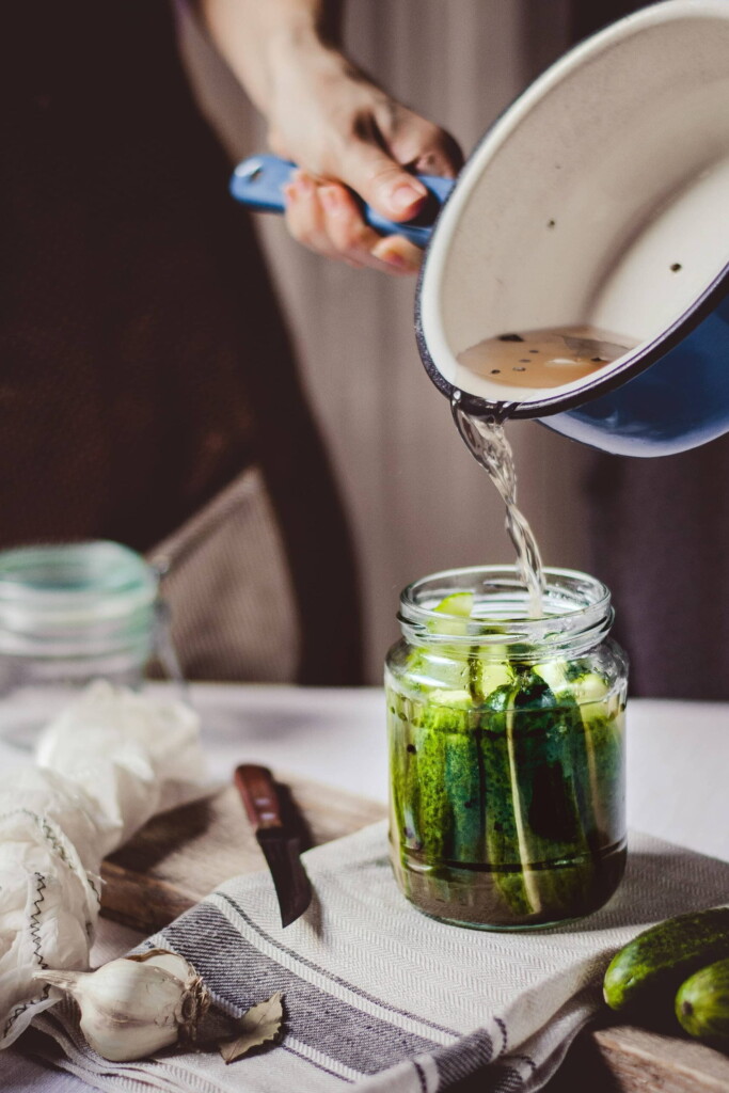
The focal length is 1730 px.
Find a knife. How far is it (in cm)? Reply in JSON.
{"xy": [275, 838], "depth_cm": 74.4}
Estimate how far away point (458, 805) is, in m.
0.657
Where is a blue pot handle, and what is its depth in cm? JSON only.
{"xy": [276, 173], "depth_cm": 83.8}
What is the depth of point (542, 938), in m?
0.663
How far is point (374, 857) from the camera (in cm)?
73.1
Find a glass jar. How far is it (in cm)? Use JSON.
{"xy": [506, 749], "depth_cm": 64.6}
